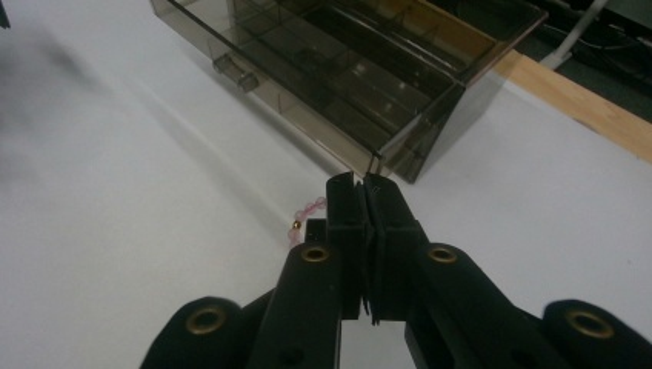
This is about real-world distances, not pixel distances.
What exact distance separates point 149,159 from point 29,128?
108mm

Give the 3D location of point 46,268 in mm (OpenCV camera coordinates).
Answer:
(-183, 55, 218)

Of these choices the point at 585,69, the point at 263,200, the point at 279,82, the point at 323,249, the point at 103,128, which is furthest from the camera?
the point at 585,69

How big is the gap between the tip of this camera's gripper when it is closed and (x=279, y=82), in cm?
11.2

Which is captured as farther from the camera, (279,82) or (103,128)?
(103,128)

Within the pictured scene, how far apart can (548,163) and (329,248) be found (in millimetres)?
308

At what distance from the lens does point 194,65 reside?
1.109 feet

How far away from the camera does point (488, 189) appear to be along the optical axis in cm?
28.2

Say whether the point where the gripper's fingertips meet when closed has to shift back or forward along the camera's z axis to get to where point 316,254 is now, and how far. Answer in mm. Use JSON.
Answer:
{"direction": "back", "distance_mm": 39}

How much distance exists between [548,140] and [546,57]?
1417 millimetres

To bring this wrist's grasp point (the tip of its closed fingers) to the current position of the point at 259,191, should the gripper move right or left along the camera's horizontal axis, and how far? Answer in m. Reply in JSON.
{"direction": "left", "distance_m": 0.061}

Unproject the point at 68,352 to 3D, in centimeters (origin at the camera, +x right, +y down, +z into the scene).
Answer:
(-14.9, 9.8, 19.3)

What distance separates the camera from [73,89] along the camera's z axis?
0.305 meters

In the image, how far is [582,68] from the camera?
147.2 centimetres

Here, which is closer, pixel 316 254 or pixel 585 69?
pixel 316 254

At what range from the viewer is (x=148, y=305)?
21.0cm

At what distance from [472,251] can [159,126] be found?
0.910ft

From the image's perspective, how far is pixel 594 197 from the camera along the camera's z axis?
0.287 m

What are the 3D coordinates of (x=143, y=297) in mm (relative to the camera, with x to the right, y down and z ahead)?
(-116, 73, 212)

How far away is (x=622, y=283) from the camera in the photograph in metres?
0.244

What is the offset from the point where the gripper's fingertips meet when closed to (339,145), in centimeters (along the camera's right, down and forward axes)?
(-0.1, -2.8, 7.6)

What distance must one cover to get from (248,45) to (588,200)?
1.109ft

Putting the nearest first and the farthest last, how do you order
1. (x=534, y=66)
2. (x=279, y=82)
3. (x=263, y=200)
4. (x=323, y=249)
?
(x=323, y=249) < (x=279, y=82) < (x=263, y=200) < (x=534, y=66)

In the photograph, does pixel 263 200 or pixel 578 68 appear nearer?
pixel 263 200

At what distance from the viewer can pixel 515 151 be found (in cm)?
30.9

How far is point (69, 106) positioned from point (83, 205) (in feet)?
0.359

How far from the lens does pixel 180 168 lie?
0.268 metres
